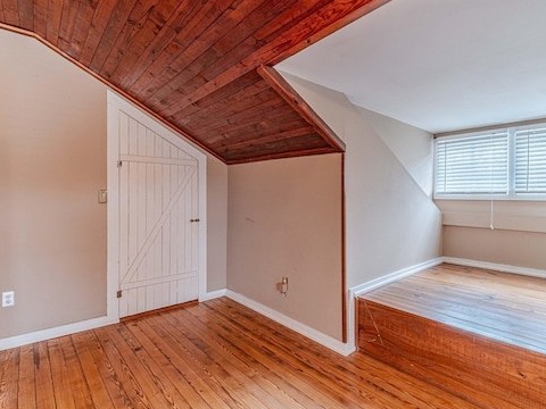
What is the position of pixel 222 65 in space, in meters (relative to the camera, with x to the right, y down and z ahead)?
(-0.35, -0.98, 2.11)

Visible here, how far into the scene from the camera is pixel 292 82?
7.11ft

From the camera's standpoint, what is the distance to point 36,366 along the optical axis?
2.39 m

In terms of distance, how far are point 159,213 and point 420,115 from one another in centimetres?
303

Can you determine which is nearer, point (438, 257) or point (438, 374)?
point (438, 374)

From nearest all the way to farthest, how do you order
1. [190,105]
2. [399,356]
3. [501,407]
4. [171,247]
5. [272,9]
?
[272,9] < [501,407] < [399,356] < [190,105] < [171,247]

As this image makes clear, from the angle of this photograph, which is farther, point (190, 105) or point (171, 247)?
point (171, 247)

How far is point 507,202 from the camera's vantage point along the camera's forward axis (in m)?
3.36

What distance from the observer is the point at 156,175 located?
3408 mm

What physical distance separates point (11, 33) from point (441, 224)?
16.1ft

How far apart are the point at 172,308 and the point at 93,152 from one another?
1.89 meters

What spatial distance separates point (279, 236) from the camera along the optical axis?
3.19m

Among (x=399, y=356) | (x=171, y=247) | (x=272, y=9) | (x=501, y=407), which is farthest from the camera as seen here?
(x=171, y=247)

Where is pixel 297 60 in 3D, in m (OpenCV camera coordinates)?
(0.17, -0.96, 1.98)

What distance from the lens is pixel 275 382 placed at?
2180 millimetres

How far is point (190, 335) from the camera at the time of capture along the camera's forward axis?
2888mm

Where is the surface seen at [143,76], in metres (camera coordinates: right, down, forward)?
(-1.11, -1.11, 2.62)

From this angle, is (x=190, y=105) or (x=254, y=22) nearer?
(x=254, y=22)

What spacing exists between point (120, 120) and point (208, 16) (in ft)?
6.22

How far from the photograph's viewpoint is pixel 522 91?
234cm

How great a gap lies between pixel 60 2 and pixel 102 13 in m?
0.36

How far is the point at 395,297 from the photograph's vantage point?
2606 millimetres

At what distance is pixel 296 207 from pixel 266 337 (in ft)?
4.13
